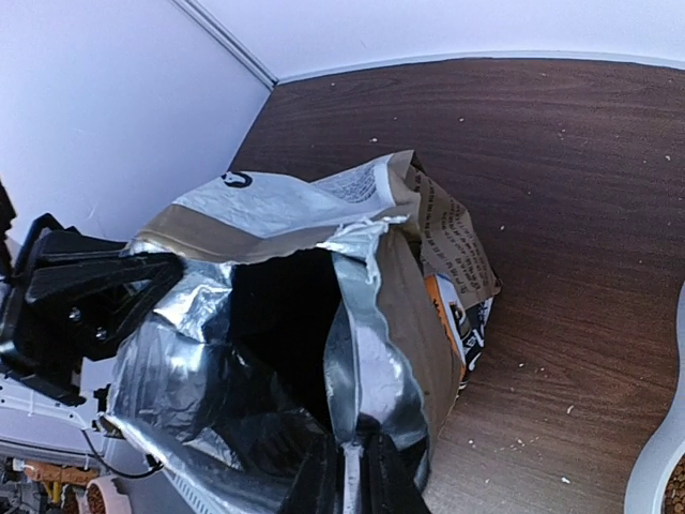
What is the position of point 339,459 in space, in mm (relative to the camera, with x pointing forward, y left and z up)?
(76, 2, -48)

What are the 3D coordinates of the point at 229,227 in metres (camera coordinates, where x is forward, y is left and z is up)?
(0.150, 0.051, 0.012)

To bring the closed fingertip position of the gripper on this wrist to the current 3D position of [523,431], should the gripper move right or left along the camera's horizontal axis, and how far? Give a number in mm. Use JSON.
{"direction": "right", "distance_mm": 166}

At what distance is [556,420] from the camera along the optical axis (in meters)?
0.277

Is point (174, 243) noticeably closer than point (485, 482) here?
Yes

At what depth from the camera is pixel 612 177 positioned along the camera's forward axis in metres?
0.325

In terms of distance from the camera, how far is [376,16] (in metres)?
0.526

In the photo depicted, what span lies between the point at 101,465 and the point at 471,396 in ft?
2.783

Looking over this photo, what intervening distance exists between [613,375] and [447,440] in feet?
0.577

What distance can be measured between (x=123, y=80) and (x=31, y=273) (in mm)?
628

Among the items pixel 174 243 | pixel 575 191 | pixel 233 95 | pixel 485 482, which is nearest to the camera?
pixel 174 243

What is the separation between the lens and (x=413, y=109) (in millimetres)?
522

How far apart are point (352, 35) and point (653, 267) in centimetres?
60.5

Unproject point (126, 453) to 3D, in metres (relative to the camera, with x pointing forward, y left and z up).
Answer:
(0.588, 0.467, -0.419)

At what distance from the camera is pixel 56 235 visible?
0.499 feet

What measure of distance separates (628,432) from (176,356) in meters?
0.372

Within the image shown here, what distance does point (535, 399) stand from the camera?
0.295m

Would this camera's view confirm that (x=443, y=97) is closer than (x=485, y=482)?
No

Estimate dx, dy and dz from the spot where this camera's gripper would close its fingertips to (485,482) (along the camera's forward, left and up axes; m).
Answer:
(0.194, -0.131, -0.165)

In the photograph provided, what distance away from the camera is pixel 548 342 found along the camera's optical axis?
0.310m

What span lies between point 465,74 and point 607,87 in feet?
0.719

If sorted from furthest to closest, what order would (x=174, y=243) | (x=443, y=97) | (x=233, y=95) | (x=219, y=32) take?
(x=233, y=95) > (x=219, y=32) > (x=443, y=97) > (x=174, y=243)

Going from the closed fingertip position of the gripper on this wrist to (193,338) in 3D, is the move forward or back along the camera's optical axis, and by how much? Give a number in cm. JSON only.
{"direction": "forward", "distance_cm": 9.7}

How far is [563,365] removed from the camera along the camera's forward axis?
0.293m

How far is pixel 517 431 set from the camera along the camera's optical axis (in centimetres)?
29.3

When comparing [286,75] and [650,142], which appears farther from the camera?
[286,75]

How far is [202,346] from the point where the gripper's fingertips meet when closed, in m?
0.131
